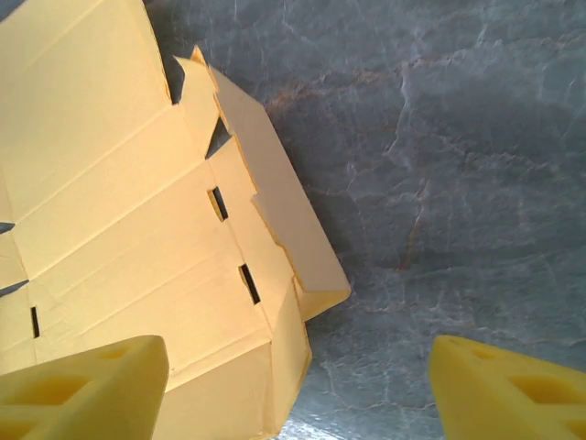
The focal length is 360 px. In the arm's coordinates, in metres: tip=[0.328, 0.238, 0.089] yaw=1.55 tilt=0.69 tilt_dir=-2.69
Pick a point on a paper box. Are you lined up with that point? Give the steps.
Paper box: at (141, 236)
Going straight down, the gripper lands at: (354, 318)
Offset right in the picture ≈ -0.118 m
Offset up in the picture ≈ 0.041 m
Picture right, in the arm's axes = (cos(yaw), sin(yaw)) = (cos(1.55), sin(1.55)) = (0.021, 1.000)
Picture up, in the arm's axes = (-sin(yaw), cos(yaw)) = (-1.000, 0.021)
Move = offset right * picture right + offset up * picture up = -0.118 * (0.021, 1.000) + 0.041 * (-1.000, 0.021) = (-0.043, -0.117) m
Goal = tip + move = (0.328, 0.238) + (-0.043, -0.117) = (0.285, 0.121) m
Distance to move = sqrt((-0.043)^2 + (-0.117)^2) = 0.125 m
Lined up (within 0.02 m)? 0.125 >= 0.02, so no
